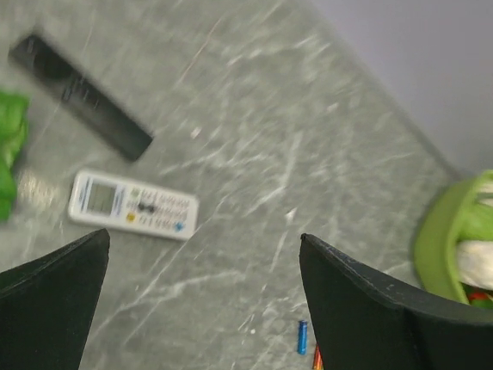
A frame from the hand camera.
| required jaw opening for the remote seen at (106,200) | 5.1 centimetres |
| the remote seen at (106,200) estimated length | 13.0 centimetres |
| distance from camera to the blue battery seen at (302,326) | 46.3 centimetres |
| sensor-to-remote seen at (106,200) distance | 33.0 centimetres |
